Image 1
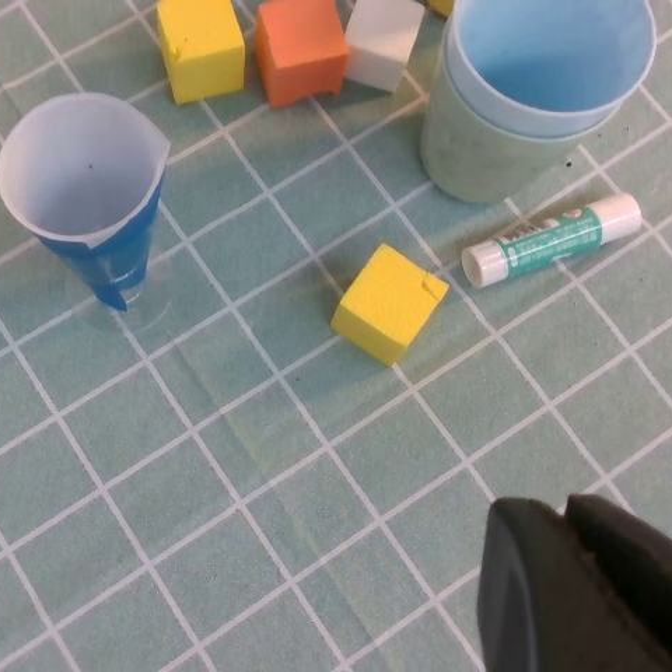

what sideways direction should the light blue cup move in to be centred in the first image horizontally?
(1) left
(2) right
2
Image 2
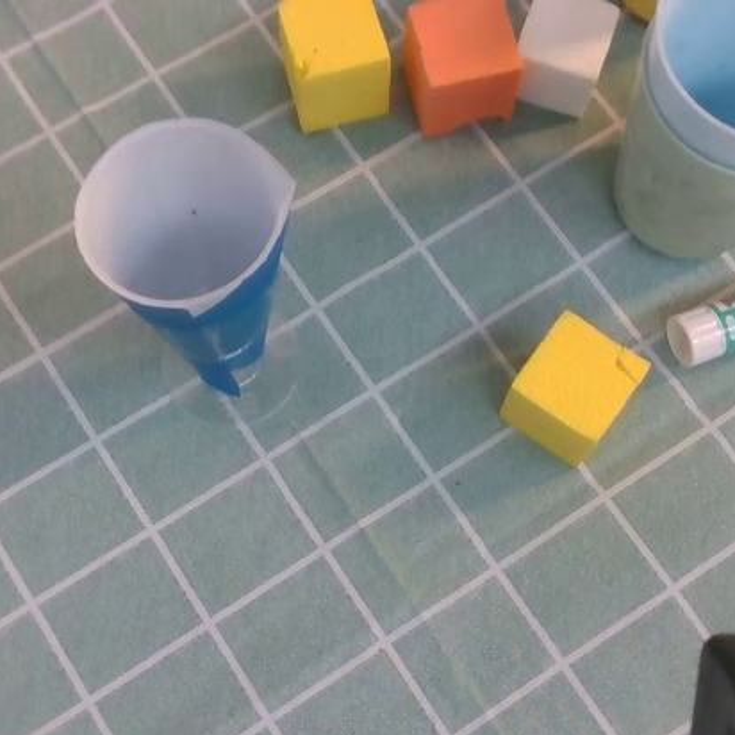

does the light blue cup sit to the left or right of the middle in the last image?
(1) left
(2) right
1
